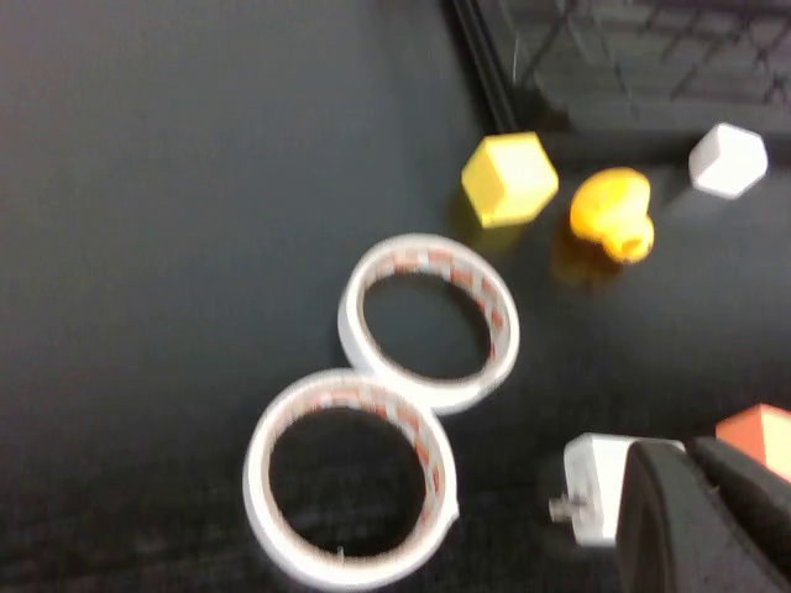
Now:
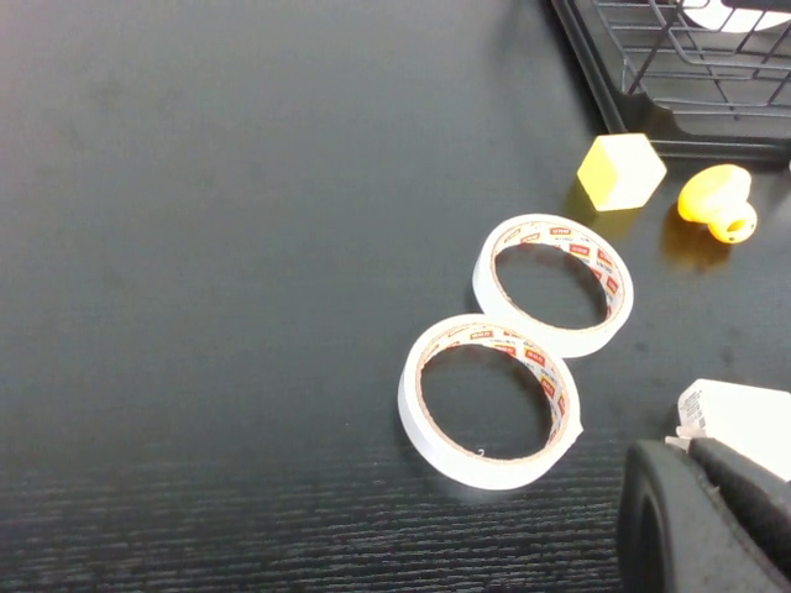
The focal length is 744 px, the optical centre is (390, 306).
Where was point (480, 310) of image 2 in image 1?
[345, 362]
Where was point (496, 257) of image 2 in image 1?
[365, 294]
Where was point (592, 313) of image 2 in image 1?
[475, 353]
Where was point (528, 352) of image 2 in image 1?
[400, 413]
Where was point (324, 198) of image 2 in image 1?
[158, 218]
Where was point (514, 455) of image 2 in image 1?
[380, 547]
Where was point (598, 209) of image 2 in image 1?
[484, 223]
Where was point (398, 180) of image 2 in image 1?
[252, 192]
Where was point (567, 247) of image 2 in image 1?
[448, 275]
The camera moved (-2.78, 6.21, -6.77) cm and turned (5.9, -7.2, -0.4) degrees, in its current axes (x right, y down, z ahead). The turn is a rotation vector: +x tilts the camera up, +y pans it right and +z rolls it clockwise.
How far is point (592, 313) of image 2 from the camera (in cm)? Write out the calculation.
In image 1: (475, 353)
Lens distortion: small
With the camera's turn undone = (475, 353) rotated by (-5.9, 7.2, 0.4) degrees = (573, 434)
Parallax in y = 434 - 313 = 121 px
Pixels from centre = 434 - 306 = 128 px
Depth = (focal length * move down - pixels from centre * move ahead) / parallax = (744 * 6.21 - 128 * (-6.77)) / 121 = (4620.24 - (-866.56)) / 121 = 5486.8 / 121 = 45.3 cm
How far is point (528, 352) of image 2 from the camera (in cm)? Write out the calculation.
In image 1: (400, 413)
Lens distortion: small
With the camera's turn undone = (400, 413) rotated by (-5.9, 7.2, 0.4) degrees = (494, 495)
Parallax in y = 495 - 352 = 143 px
Pixels from centre = 495 - 306 = 189 px
Depth = (focal length * move down - pixels from centre * move ahead) / parallax = (744 * 6.21 - 189 * (-6.77)) / 143 = (4620.24 - (-1279.53)) / 143 = 5899.77 / 143 = 41.3 cm
